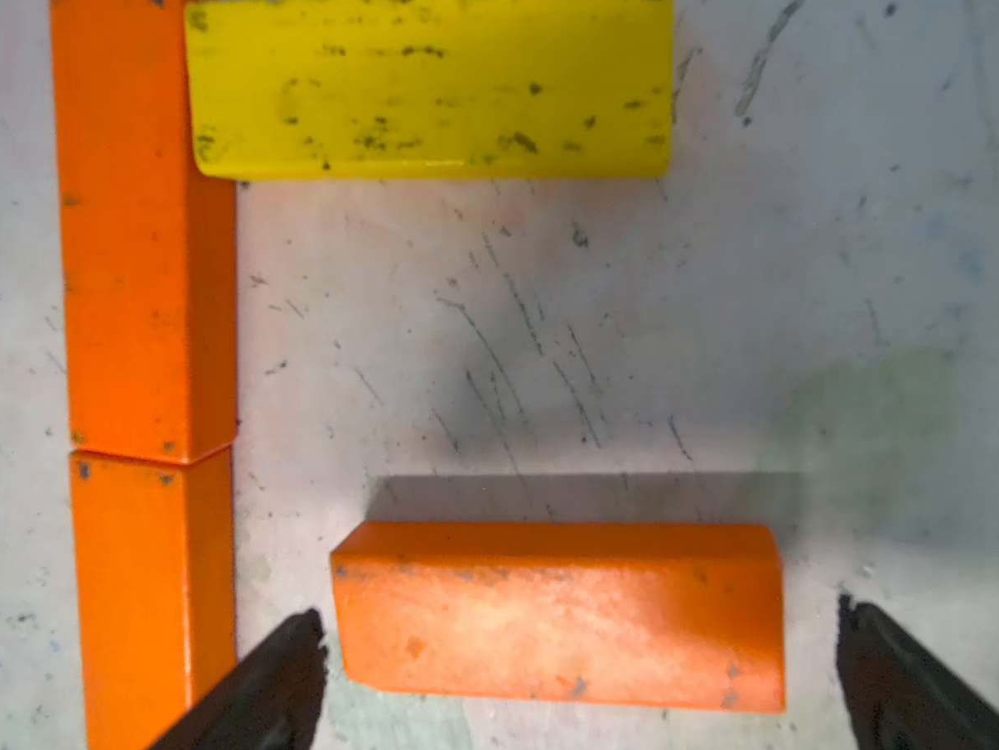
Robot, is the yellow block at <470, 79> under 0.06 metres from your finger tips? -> No.
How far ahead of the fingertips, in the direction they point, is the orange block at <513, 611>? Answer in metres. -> 0.010 metres.
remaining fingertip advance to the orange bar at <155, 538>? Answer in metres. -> 0.024 metres.
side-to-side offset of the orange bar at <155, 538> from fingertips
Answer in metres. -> Left: 0.090 metres.
